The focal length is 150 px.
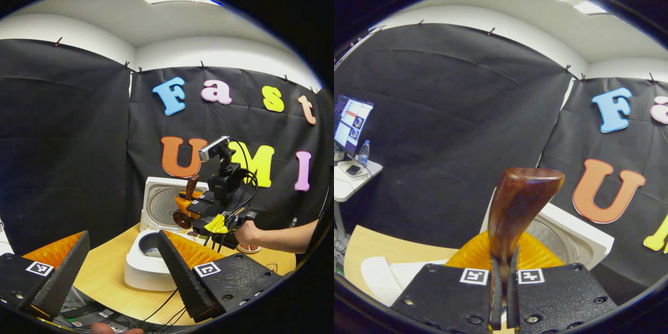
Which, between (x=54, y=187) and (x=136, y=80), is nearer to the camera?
(x=54, y=187)

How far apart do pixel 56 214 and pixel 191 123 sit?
101.6 centimetres

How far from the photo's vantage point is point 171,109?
952mm

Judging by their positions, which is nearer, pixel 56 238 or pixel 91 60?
pixel 56 238

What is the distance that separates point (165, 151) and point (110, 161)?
0.361m

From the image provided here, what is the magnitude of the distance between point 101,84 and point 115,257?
107.8 centimetres

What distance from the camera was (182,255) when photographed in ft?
0.317

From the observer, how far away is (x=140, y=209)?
99.8 centimetres

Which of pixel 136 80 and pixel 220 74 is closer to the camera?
pixel 220 74

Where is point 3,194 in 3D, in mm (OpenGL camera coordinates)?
(-732, -148, -351)

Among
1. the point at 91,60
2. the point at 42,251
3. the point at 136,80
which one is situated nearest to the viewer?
the point at 42,251

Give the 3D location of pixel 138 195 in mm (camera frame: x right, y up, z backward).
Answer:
(-191, -223, -1002)

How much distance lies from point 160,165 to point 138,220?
48.4cm

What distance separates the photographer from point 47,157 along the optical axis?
549 millimetres

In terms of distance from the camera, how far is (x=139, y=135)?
3.245 ft

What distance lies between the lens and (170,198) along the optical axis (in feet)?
1.607

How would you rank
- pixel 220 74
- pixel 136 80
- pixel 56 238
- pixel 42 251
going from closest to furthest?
1. pixel 42 251
2. pixel 56 238
3. pixel 220 74
4. pixel 136 80

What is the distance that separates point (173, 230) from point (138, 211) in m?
0.542

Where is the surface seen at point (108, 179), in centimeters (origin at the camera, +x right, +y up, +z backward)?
(-36.7, -8.9, -87.4)

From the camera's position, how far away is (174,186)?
47.2 cm

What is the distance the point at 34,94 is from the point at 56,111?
17.5 cm

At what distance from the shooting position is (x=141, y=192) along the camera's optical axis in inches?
39.29

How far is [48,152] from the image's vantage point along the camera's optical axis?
55.4cm
